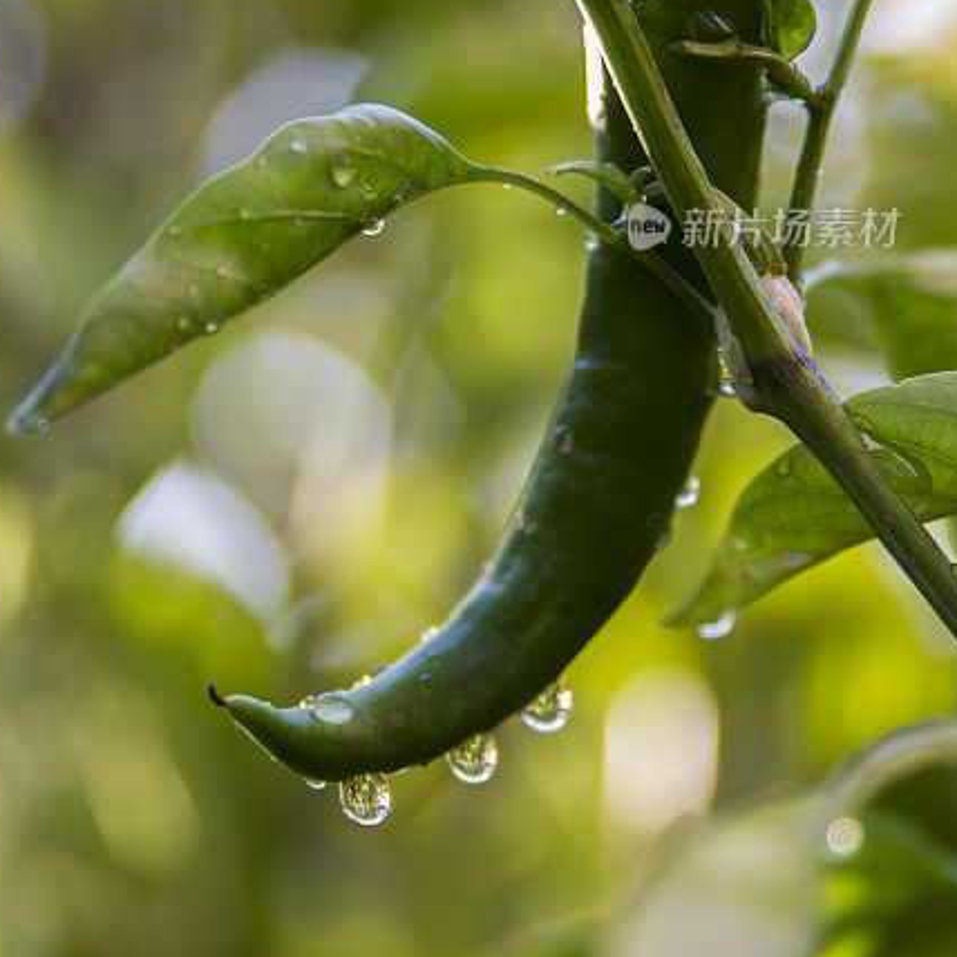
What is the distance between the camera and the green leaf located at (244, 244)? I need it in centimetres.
22.8 centimetres.
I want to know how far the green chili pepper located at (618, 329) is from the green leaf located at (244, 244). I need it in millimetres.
42 millimetres.
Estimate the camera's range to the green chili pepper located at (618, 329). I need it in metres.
0.250 metres.
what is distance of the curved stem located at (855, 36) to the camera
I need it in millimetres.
247 millimetres.
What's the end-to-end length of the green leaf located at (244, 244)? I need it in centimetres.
4.5 centimetres.
